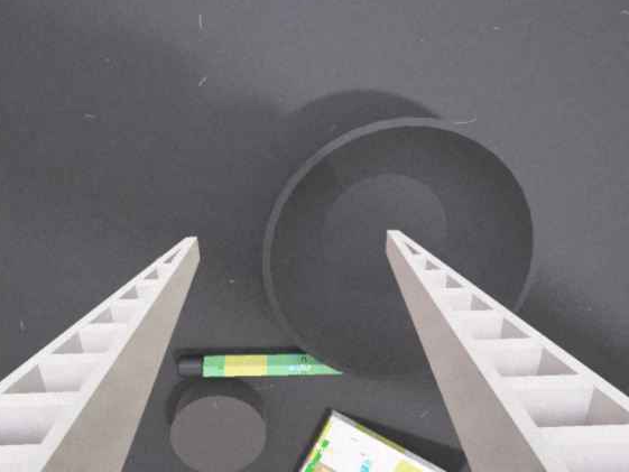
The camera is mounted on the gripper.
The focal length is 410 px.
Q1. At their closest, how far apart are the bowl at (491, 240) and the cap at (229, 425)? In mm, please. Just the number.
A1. 50

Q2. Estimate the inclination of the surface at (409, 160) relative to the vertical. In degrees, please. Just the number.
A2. 49

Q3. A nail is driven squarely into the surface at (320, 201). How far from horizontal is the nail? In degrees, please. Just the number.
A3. 50

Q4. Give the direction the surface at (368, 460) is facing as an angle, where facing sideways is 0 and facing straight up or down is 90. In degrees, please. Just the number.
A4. 74

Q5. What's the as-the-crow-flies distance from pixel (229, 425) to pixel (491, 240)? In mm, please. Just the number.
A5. 149

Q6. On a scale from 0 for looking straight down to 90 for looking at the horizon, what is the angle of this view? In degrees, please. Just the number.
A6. 20

